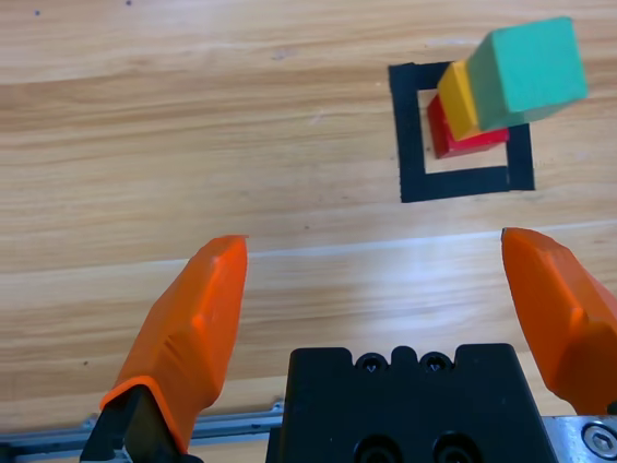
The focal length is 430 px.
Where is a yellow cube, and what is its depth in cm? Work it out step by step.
Position in the image: (454, 86)
Edges: (449, 66), (465, 137)
Span in the image = √((465 - 449)² + (137 - 66)²) = 73 px
Actual span ≈ 4.2 cm
Distance from the camera = focal length · actual span / span in the image = 430 · 4.2 / 73 = 24.7 cm
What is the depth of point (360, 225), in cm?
31.8
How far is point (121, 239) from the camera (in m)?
0.313
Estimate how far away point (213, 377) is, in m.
0.101
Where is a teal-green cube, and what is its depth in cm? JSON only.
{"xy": [525, 70], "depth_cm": 20.1}
